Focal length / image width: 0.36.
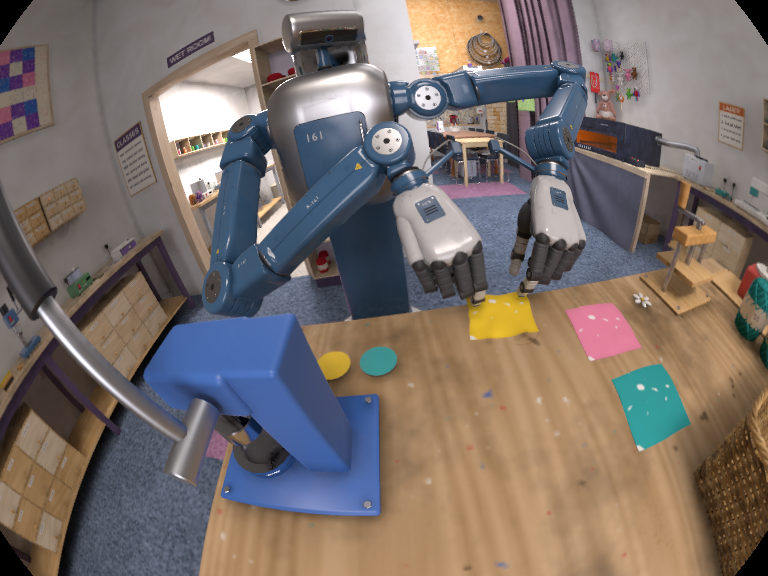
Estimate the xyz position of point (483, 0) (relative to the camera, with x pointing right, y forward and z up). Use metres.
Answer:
(2.112, 3.192, 6.101)

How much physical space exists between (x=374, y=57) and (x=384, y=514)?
2.250 metres

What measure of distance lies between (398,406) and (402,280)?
2.722 feet

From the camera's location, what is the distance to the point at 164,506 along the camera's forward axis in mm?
749

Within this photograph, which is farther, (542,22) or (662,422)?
(542,22)

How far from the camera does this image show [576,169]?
2.464m

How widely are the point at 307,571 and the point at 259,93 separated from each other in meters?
2.321

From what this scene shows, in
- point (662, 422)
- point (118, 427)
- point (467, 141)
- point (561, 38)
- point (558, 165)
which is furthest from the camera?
point (467, 141)

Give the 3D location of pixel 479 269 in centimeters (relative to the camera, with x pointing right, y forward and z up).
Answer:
(13.9, 38.2, 2.7)

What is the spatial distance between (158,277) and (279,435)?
322.6 centimetres

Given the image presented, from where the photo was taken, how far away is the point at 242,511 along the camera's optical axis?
0.713ft

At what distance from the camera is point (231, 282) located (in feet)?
1.564

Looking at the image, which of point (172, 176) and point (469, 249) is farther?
point (172, 176)

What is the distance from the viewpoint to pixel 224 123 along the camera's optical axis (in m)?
3.627

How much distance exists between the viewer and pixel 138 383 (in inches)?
58.58

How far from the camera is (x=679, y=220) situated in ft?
5.516

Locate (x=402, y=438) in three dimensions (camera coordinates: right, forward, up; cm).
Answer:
(2.2, 29.1, -17.9)

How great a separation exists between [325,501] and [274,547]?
0.289ft

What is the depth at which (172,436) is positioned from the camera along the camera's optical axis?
11.7cm

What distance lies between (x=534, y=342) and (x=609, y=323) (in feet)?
0.531

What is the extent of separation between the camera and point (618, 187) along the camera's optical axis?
1850mm

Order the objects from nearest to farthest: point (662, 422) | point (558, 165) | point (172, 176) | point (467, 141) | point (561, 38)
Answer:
point (662, 422) < point (558, 165) < point (172, 176) < point (561, 38) < point (467, 141)

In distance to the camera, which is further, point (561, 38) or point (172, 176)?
point (561, 38)
